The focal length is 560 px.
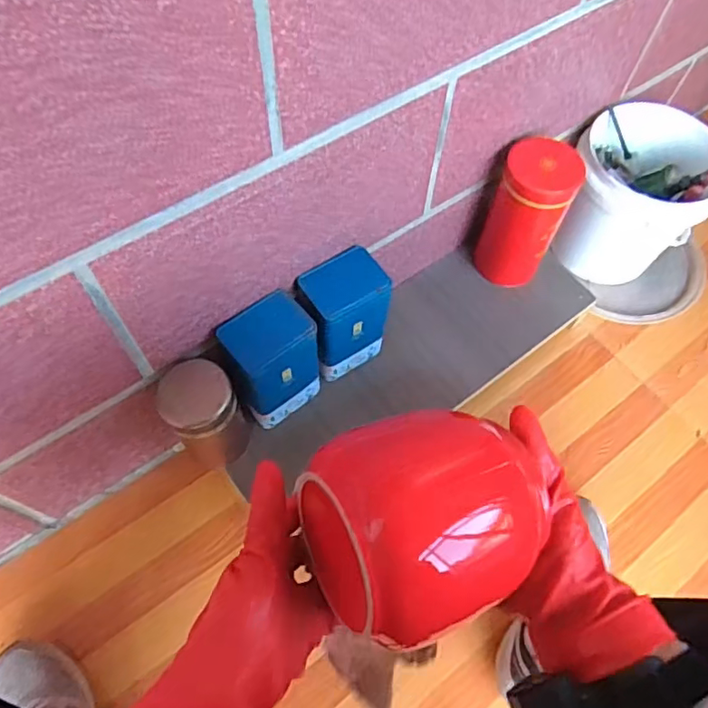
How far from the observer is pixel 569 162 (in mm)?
744

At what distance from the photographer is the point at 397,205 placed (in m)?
0.694

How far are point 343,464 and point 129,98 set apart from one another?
0.930 feet

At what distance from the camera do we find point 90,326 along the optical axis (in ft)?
1.684

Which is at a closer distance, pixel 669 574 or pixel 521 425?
pixel 521 425

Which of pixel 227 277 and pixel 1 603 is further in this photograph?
pixel 1 603

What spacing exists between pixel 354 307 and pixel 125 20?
394mm

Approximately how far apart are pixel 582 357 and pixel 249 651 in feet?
2.494

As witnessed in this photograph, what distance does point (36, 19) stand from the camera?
0.311m

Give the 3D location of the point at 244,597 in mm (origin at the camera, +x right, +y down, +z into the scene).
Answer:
(-59, 132, 306)

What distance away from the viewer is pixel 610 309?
3.216 feet

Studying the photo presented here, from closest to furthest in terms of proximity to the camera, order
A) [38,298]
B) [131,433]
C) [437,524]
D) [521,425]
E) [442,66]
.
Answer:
[437,524]
[521,425]
[38,298]
[442,66]
[131,433]

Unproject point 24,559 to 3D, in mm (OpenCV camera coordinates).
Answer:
(-428, 267, 732)

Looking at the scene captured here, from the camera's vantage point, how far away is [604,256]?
93.0 centimetres

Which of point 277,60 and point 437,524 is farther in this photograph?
point 277,60

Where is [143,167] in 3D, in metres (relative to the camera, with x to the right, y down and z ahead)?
(-0.158, -0.140, 0.422)

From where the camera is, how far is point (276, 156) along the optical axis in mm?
503

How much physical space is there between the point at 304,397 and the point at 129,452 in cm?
23.6

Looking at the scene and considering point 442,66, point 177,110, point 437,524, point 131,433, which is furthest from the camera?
point 131,433

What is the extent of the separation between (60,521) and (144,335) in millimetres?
347

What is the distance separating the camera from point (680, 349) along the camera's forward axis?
0.925m

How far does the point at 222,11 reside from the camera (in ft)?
1.229

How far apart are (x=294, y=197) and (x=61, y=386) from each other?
0.982 ft
